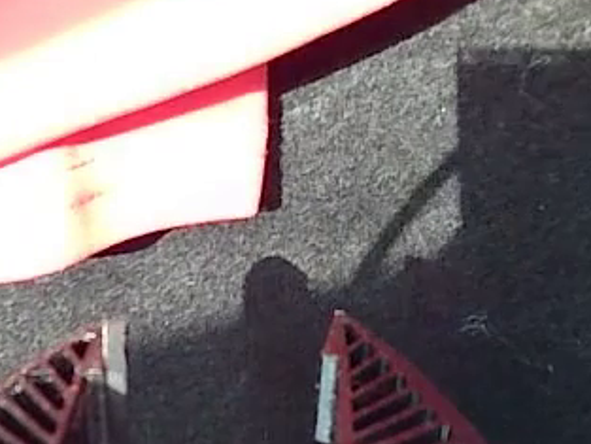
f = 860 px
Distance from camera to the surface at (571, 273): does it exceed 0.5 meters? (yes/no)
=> No
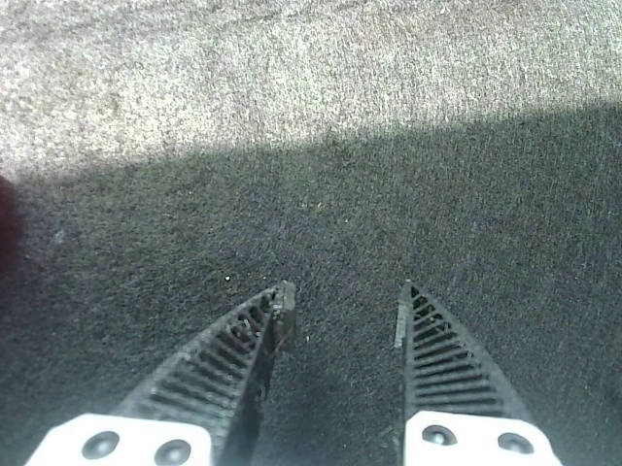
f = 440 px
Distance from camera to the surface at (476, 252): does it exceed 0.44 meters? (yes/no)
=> No
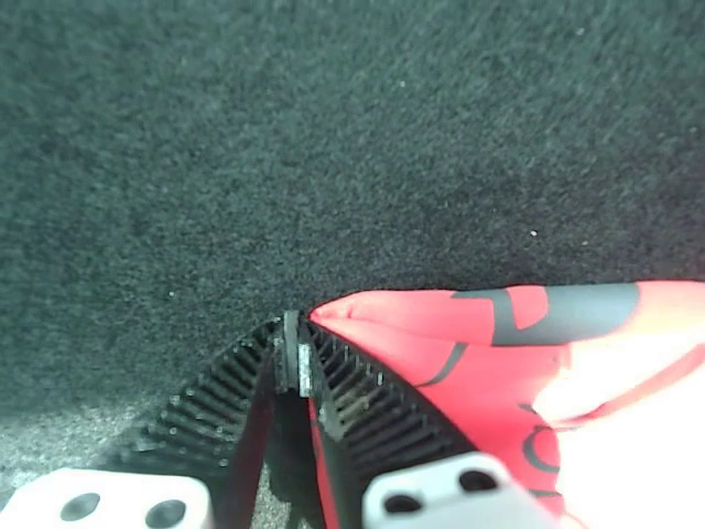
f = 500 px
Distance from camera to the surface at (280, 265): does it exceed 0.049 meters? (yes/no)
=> Yes
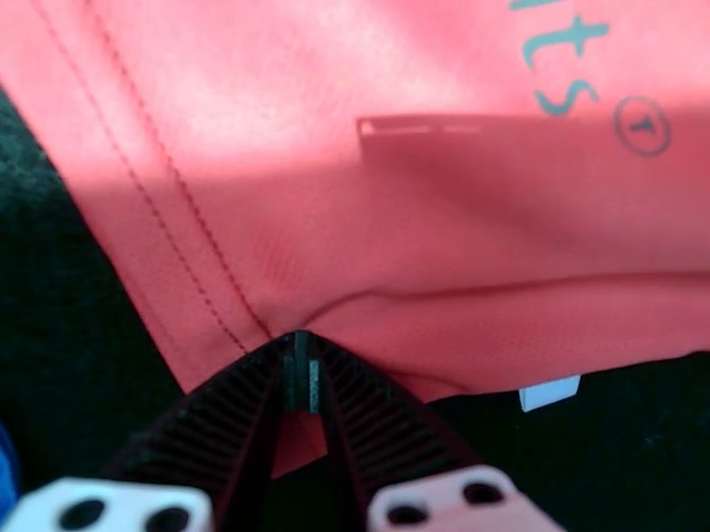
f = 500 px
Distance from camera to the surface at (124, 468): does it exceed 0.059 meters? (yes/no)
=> Yes
